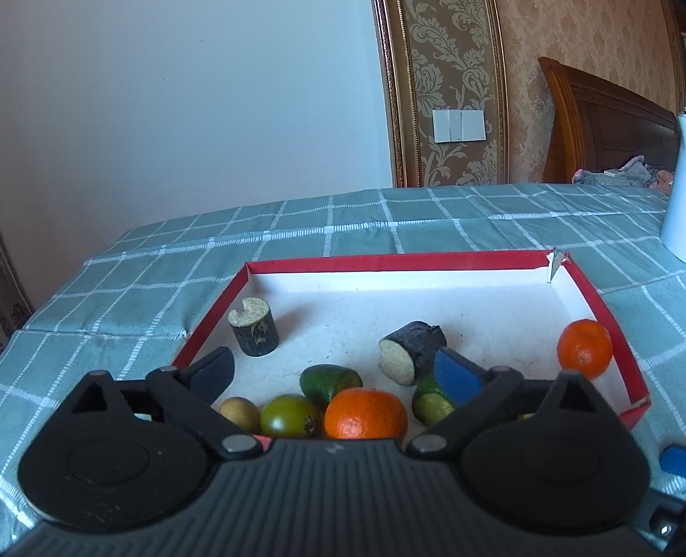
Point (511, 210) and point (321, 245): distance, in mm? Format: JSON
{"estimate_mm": 306}
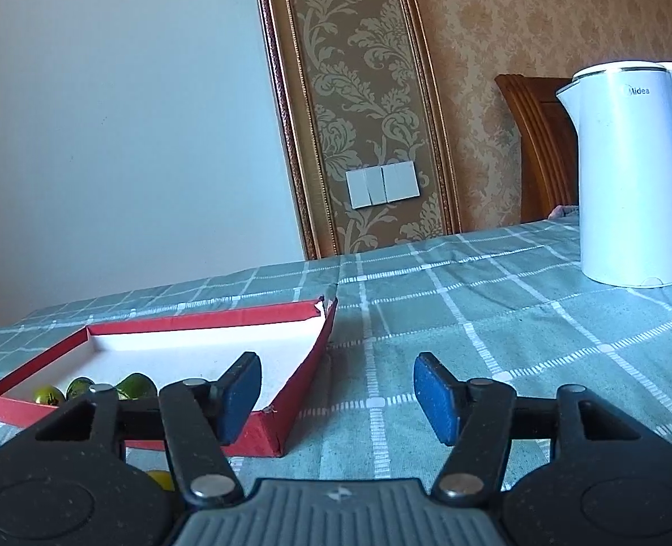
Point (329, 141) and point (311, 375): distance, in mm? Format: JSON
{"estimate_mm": 734}
